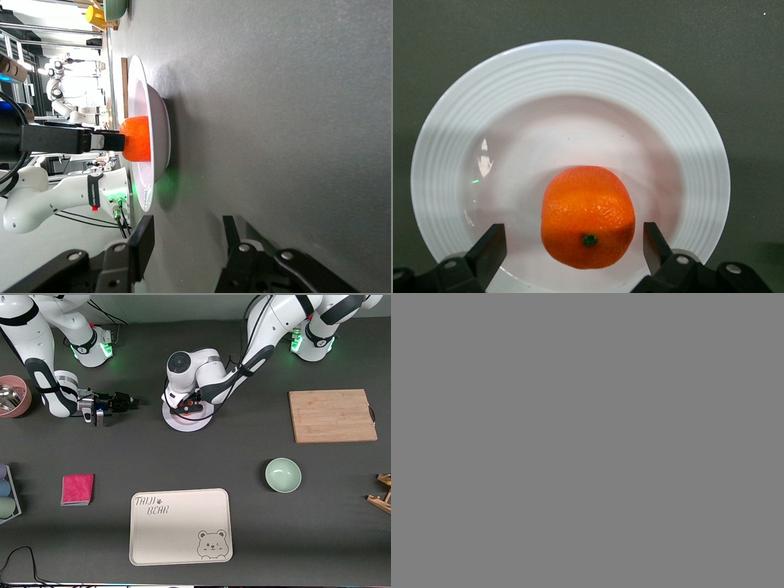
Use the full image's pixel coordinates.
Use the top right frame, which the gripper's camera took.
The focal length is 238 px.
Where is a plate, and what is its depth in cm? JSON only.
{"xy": [570, 68], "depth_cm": 14.3}
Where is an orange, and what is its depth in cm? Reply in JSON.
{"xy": [588, 224], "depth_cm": 13.4}
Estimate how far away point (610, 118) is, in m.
0.17
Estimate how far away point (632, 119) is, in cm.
15.9
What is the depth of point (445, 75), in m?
0.17
